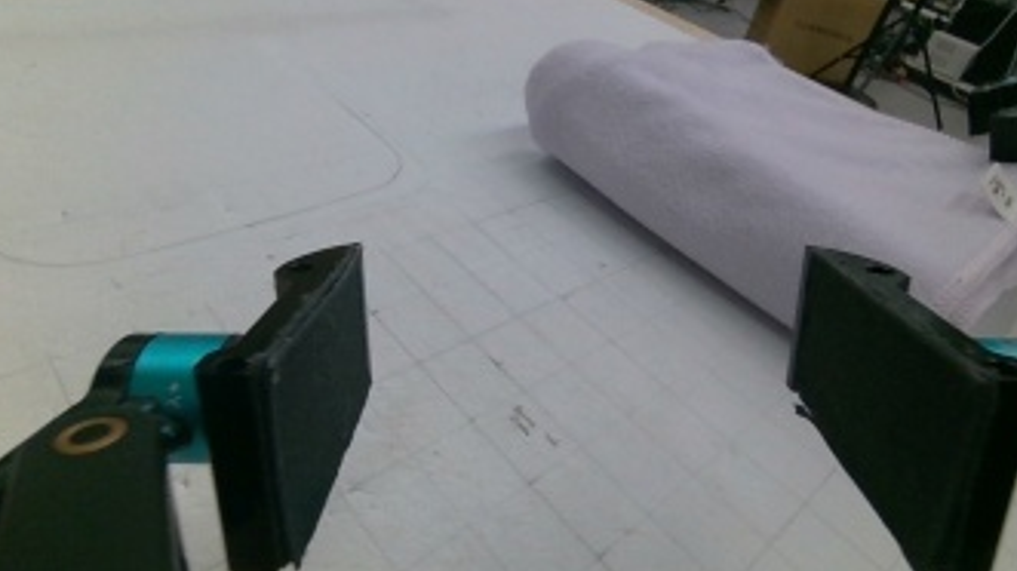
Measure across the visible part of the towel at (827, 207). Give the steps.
Real span ≈ 19.2 cm
Opposite edges: (530, 82), (1008, 284)
Span in the image = √((1008 − 530)² + (284 − 82)²) = 519 px
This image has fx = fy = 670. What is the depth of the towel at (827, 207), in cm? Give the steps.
Distance from the camera = focal length × real span ÷ span in the image = 670 × 19.2 ÷ 519 = 24.8 cm
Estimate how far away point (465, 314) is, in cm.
21.1
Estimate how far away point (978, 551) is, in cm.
6.8
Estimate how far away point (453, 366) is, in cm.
19.2
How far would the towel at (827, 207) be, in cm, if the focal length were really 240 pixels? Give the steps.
Distance from the camera = focal length × real span ÷ span in the image = 240 × 19.2 ÷ 519 = 8.9 cm
